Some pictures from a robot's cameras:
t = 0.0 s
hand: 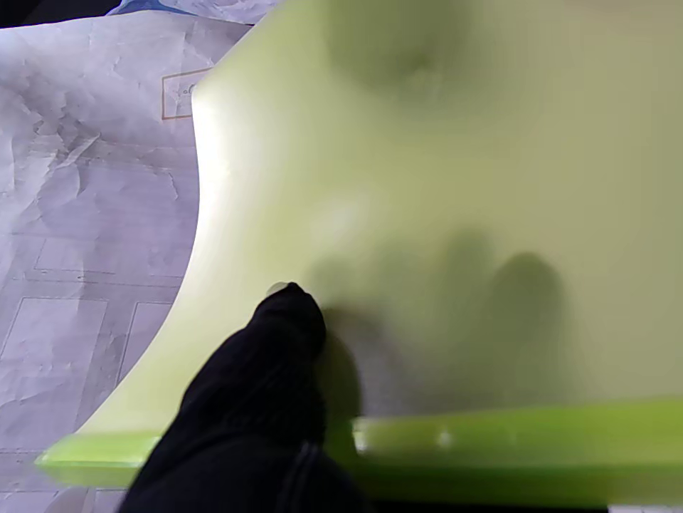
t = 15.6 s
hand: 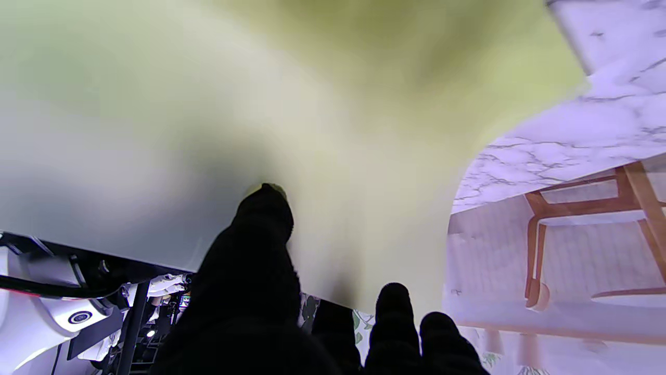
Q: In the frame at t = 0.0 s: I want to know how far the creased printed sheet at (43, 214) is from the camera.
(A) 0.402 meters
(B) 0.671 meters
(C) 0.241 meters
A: B
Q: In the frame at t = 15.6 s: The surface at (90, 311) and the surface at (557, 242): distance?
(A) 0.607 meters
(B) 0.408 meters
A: A
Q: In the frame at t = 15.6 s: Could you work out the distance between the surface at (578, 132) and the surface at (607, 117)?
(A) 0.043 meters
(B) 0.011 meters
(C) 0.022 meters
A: C
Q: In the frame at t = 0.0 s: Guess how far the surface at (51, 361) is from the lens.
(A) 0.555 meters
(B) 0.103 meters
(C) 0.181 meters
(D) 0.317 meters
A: A
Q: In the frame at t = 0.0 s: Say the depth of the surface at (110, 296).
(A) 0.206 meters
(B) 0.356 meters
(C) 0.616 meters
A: C
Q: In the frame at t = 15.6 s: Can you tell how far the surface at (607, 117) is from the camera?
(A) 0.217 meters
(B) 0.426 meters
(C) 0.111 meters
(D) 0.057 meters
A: A
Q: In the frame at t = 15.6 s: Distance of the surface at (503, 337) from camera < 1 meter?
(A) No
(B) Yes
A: B
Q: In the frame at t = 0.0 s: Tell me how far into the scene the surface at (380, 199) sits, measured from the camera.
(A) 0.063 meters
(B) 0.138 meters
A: B
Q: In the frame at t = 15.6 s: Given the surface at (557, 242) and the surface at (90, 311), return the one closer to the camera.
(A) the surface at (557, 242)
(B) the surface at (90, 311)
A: B
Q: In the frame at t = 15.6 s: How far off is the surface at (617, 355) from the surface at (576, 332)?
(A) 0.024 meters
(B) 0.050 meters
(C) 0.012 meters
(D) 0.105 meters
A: B
